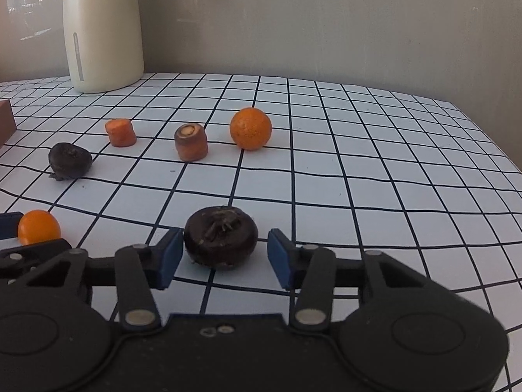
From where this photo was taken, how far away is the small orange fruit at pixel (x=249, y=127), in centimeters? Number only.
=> 25.8
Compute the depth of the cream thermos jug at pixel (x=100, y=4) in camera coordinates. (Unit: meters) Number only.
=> 0.354
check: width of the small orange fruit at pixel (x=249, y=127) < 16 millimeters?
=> no
